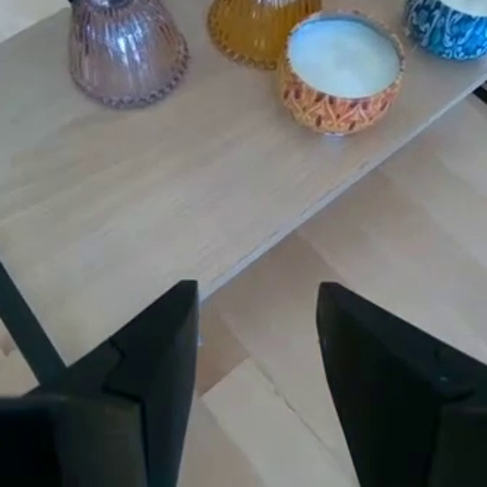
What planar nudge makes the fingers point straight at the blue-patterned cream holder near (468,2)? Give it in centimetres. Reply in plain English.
Translate 11.8 centimeters to the right and 7.8 centimeters up.
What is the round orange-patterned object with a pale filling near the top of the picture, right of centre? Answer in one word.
Candle
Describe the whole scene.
A pale wooden surface holds a row of decorative items along the top of the view, including ribbed glass pieces in pinkish-purple and amber and patterned containers in orange and blue. Light wood-look flooring is visible below the surface's edge. Two dark gripper fingers reach in from the bottom.
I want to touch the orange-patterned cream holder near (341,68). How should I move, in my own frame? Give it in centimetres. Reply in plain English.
Move 4.8 centimeters to the right, 4.6 centimeters up and 14.7 centimeters forward.
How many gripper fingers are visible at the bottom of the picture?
Two gripper fingers are visible.
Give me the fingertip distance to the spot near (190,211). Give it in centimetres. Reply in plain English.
Estimated at 13.1 centimeters.
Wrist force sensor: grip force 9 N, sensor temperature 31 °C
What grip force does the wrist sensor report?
9 N
